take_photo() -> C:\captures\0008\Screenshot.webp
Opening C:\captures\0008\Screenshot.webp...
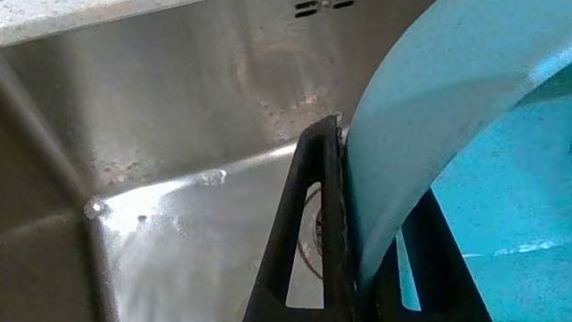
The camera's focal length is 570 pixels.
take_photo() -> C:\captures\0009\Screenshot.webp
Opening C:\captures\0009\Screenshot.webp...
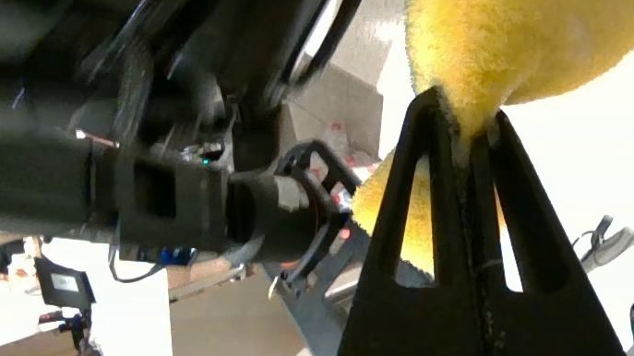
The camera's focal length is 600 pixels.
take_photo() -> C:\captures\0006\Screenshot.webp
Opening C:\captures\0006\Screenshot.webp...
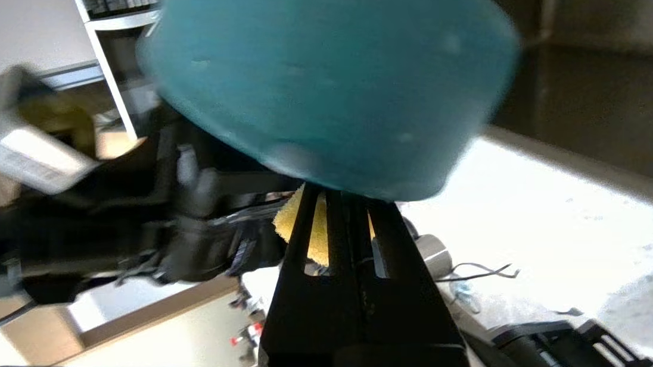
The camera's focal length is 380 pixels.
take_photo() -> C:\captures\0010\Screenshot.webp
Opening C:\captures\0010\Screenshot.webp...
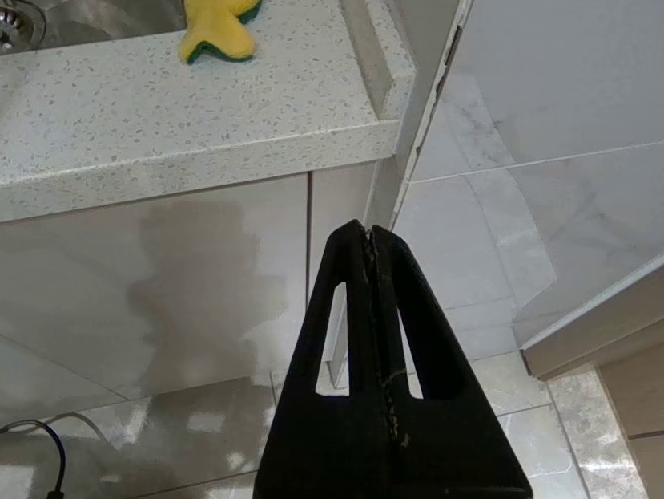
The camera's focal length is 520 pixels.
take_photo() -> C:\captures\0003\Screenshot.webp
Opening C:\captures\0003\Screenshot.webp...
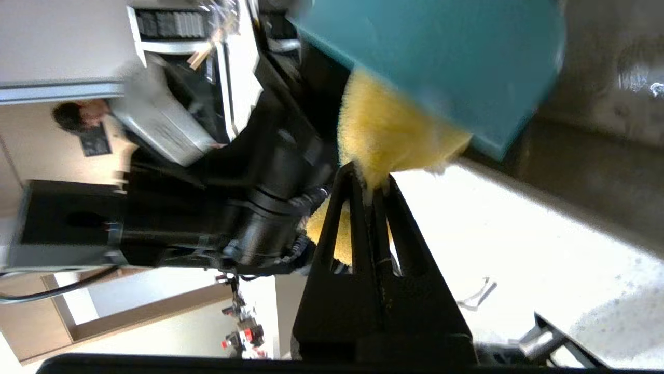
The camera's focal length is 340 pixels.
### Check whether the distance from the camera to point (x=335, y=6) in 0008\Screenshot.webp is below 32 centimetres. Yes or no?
no

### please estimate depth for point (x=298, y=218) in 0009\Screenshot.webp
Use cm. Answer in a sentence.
The photo places point (x=298, y=218) in 0009\Screenshot.webp at a depth of 57.4 centimetres.

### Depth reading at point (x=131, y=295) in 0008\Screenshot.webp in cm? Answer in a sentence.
The photo places point (x=131, y=295) in 0008\Screenshot.webp at a depth of 48.2 centimetres.

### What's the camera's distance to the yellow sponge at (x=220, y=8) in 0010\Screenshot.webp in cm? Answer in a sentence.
The yellow sponge at (x=220, y=8) in 0010\Screenshot.webp has a depth from the camera of 32.1 centimetres.

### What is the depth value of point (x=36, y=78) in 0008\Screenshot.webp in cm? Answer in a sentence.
Relative to the camera, point (x=36, y=78) in 0008\Screenshot.webp sits at a depth of 40.7 centimetres.

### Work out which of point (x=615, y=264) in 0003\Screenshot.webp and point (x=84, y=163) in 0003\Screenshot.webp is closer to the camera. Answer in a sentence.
Depth-wise, of point (x=615, y=264) in 0003\Screenshot.webp and point (x=84, y=163) in 0003\Screenshot.webp, the nearer is point (x=615, y=264) in 0003\Screenshot.webp.

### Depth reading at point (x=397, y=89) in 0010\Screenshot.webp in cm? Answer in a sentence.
The camera sees point (x=397, y=89) in 0010\Screenshot.webp at a depth of 28.6 centimetres.

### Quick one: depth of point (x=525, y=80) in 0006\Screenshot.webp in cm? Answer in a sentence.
The estimated depth of point (x=525, y=80) in 0006\Screenshot.webp from the camera is 37.2 centimetres.

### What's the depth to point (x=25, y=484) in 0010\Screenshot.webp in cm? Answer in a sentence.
From the lens, point (x=25, y=484) in 0010\Screenshot.webp is about 95.0 centimetres away.

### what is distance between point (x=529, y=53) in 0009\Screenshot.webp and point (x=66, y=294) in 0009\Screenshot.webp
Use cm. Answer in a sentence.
Taking depth into account, point (x=529, y=53) in 0009\Screenshot.webp and point (x=66, y=294) in 0009\Screenshot.webp are 297.5 centimetres apart.

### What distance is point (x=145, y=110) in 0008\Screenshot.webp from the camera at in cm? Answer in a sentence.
The camera sees point (x=145, y=110) in 0008\Screenshot.webp at a depth of 46.6 centimetres.

